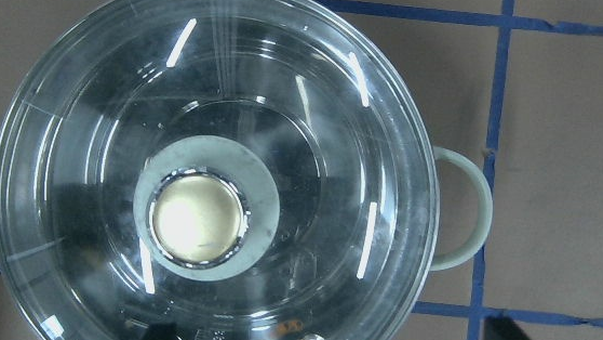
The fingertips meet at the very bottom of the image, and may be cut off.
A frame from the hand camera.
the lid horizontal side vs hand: left
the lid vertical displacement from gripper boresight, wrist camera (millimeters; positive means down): -45
